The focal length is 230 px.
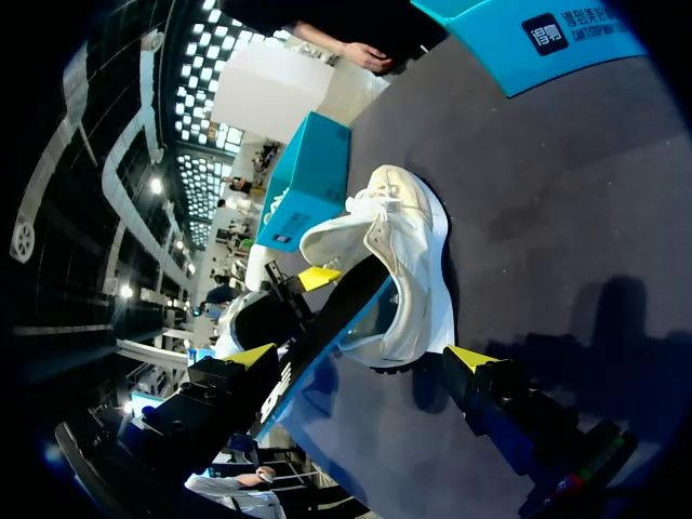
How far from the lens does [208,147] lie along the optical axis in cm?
574.0

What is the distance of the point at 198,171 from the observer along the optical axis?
5.95 m

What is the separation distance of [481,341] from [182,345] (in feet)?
27.19

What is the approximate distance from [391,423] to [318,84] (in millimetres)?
6114

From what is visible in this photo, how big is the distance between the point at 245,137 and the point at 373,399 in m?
8.10

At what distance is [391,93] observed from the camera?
45.2 centimetres

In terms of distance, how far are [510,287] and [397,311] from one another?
0.12 metres

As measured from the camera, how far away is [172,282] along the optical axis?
5.83 m

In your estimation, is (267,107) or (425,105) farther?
(267,107)

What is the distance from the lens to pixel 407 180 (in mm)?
284

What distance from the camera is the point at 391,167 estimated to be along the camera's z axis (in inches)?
12.08

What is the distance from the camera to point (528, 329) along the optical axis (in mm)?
167

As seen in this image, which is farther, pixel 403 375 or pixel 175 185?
pixel 175 185

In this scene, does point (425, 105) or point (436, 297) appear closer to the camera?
point (436, 297)

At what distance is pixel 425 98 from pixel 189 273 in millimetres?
8550

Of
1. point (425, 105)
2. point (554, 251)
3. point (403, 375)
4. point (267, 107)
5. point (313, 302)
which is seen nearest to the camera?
point (554, 251)

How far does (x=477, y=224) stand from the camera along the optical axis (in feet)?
0.78

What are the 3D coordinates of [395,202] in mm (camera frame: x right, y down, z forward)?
(40, -74, 259)

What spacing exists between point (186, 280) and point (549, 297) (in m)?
8.73

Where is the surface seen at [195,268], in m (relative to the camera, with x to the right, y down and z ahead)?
(-5.631, 0.101, 6.235)

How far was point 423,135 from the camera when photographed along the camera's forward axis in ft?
1.11

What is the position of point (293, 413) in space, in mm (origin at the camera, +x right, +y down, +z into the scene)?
(-206, 451, 566)

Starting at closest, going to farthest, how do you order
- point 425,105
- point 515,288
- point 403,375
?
1. point 515,288
2. point 403,375
3. point 425,105
